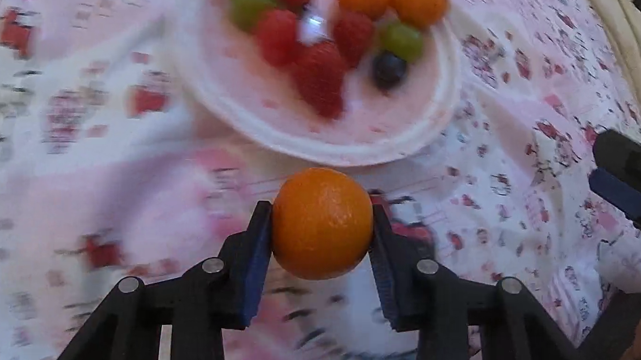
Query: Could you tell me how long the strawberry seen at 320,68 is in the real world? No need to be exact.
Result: 4 centimeters
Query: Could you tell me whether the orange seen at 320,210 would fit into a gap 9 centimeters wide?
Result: yes
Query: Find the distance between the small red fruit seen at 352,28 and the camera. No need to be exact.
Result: 17 centimeters
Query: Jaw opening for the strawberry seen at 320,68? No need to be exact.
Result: 3 centimeters
